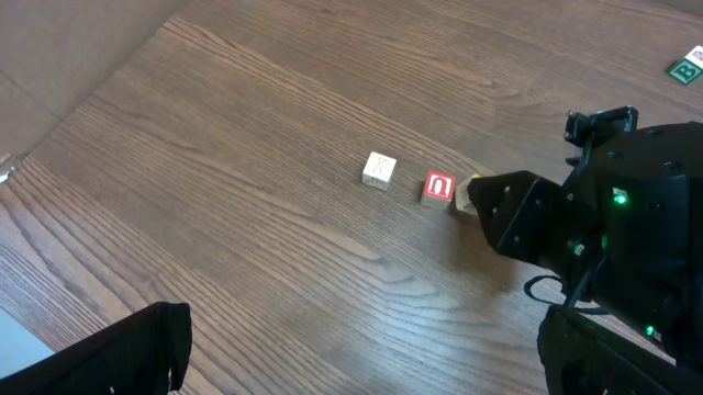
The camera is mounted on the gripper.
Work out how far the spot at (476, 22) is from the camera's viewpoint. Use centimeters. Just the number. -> 51.2
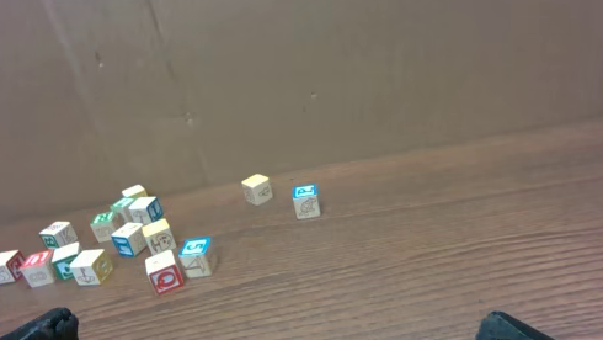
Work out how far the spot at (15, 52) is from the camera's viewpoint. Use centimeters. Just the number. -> 55.8
